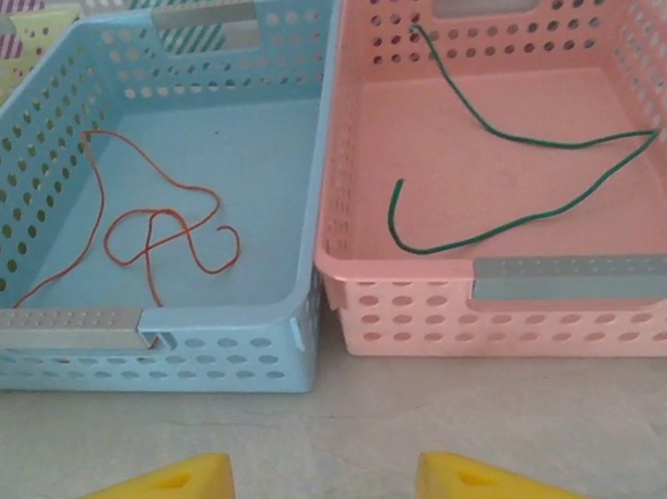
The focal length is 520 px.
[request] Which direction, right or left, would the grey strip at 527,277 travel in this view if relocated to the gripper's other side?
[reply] left
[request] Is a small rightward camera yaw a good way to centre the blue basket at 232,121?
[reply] no
